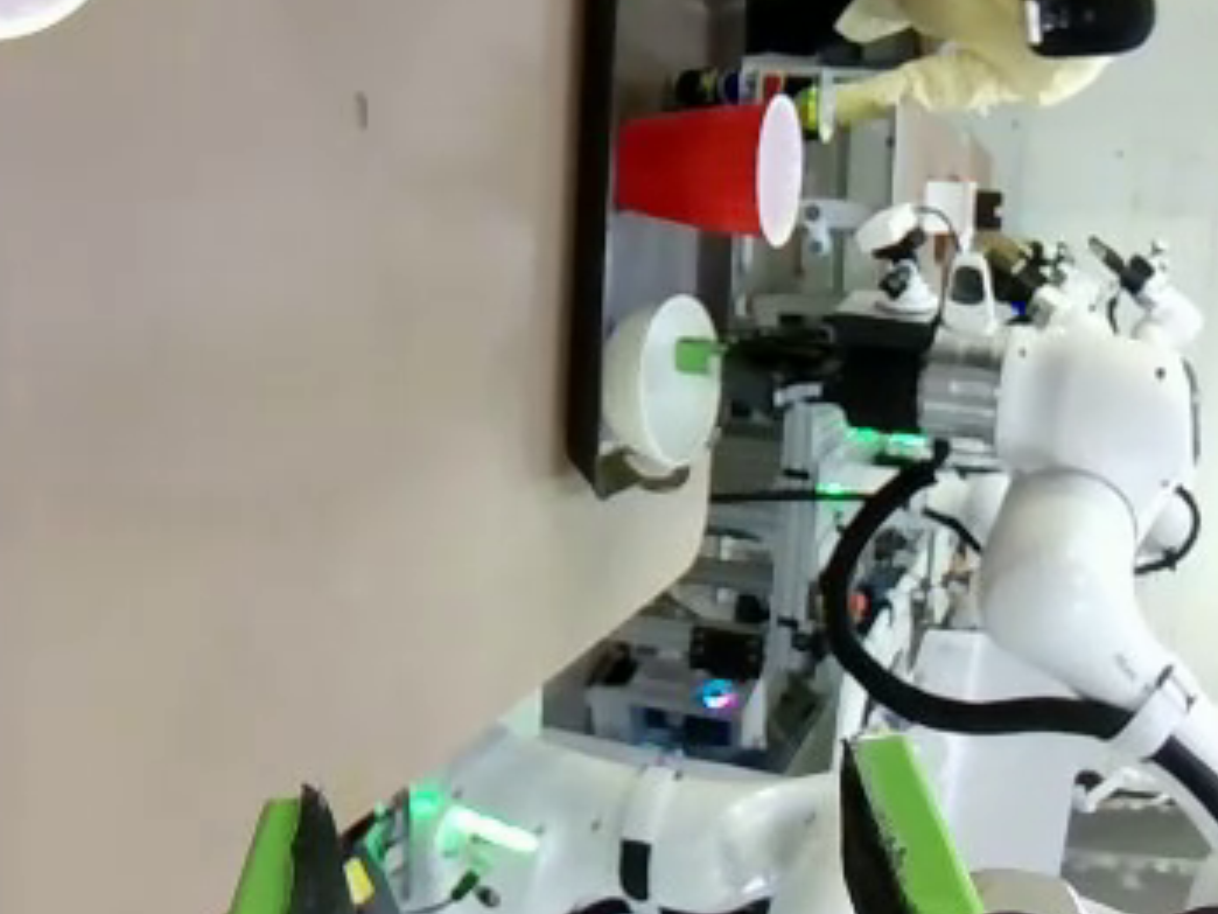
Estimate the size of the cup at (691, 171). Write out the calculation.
True size ≈ 12.7 cm
Endpoints: (617, 171), (803, 171)
Size in pixels = 803 - 617 = 186 px
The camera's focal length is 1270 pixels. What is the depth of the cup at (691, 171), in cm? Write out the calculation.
Depth = focal length × true size / size in pixels = 1270 × 12.7 / 186 = 86.7 cm
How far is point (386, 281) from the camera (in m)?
0.604
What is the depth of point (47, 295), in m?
0.405
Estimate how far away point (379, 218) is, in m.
0.595
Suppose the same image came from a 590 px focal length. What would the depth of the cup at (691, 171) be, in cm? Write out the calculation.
Depth = focal length × true size / size in pixels = 590 × 12.7 / 186 = 40.3 cm
